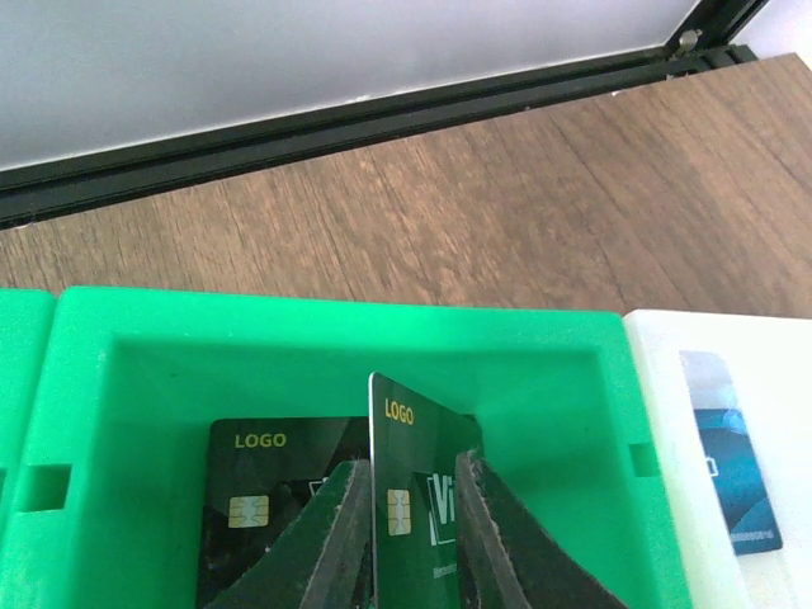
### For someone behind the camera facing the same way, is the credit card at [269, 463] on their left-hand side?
yes

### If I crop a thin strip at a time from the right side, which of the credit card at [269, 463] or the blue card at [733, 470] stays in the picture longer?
the credit card

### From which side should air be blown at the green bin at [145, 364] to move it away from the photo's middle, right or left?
right

